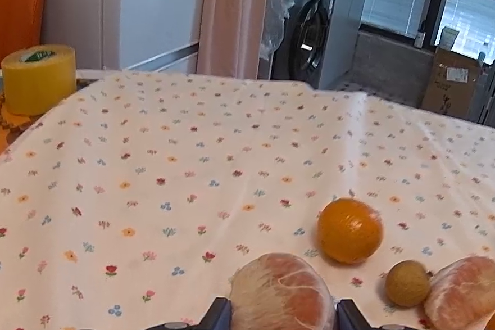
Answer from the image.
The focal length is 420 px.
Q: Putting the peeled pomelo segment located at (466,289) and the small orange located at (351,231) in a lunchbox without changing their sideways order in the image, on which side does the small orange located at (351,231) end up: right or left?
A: Left
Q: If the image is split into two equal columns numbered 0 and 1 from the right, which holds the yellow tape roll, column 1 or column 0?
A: Column 1
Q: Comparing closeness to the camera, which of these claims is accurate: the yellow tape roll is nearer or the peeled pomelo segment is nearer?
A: The peeled pomelo segment is nearer
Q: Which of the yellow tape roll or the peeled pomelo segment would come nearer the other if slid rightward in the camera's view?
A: The yellow tape roll
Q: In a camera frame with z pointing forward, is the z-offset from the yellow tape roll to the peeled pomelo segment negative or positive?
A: Negative
